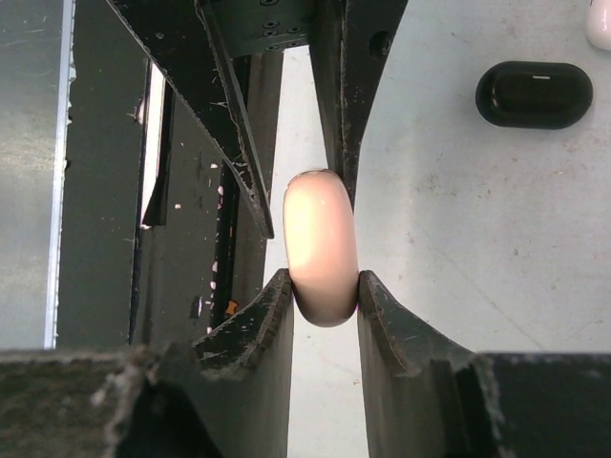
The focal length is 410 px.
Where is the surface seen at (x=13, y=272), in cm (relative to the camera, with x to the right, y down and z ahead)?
(-21.8, 3.3, 31.7)

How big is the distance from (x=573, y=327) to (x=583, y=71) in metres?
0.161

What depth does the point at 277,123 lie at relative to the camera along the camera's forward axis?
0.935 feet

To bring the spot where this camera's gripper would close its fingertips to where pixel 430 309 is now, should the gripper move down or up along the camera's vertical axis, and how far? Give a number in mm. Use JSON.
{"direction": "down", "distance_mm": 36}

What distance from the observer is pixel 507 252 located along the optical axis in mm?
261

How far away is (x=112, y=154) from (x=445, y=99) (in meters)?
0.234

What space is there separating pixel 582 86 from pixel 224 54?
0.220m

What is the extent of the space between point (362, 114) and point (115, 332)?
0.254 metres

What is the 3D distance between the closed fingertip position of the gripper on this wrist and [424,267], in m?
0.142

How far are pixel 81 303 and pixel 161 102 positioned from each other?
0.157 meters

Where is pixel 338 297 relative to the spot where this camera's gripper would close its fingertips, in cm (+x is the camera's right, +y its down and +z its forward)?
(0.3, 0.3, -2.1)

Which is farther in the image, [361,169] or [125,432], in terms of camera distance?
[361,169]

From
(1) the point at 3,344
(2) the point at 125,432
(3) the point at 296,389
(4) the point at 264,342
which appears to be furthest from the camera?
(1) the point at 3,344

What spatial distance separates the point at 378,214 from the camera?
0.900 ft

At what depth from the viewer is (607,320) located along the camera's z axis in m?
0.253

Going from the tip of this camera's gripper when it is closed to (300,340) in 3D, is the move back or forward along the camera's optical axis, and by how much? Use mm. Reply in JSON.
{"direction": "forward", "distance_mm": 138}

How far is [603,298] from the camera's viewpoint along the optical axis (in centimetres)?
25.3

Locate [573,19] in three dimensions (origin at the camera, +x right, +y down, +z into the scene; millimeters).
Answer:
(170, -133, 249)

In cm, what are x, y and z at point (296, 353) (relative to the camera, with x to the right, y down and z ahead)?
(-0.6, 8.7, 28.8)

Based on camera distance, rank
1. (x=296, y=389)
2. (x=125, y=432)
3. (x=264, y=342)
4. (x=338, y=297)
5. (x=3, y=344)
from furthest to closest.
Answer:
(x=3, y=344), (x=296, y=389), (x=338, y=297), (x=264, y=342), (x=125, y=432)

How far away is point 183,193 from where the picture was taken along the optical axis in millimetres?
294

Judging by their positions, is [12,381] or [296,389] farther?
[296,389]

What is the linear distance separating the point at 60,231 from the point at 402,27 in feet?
0.922

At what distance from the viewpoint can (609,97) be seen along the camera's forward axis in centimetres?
24.7

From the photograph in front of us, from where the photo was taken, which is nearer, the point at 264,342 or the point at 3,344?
the point at 264,342

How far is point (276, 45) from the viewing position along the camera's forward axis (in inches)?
6.73

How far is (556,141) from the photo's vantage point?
0.254 m
